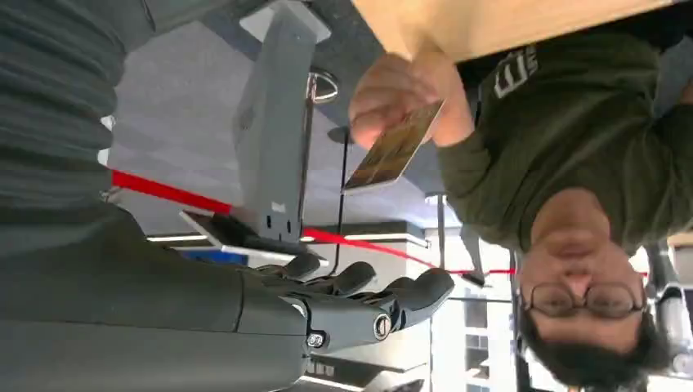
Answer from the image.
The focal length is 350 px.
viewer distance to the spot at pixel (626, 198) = 0.61 meters
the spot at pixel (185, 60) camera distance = 1.88 meters
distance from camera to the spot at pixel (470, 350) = 5.20 meters
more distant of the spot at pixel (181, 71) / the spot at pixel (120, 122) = the spot at pixel (120, 122)
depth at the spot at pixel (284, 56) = 1.42 meters
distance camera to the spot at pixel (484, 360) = 5.06 meters
